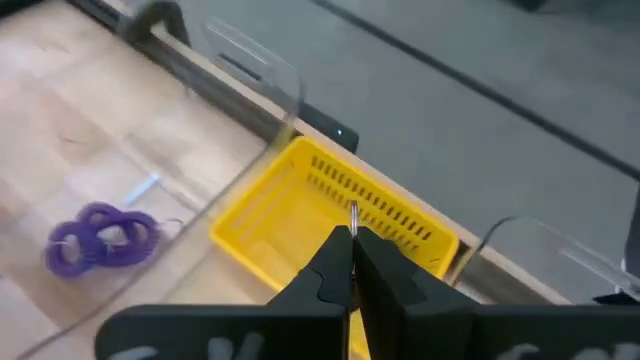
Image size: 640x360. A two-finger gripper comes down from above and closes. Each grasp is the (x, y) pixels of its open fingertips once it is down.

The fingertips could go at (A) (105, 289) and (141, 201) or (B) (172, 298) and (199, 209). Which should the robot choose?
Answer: A

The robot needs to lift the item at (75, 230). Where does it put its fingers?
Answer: [[85, 298], [131, 194]]

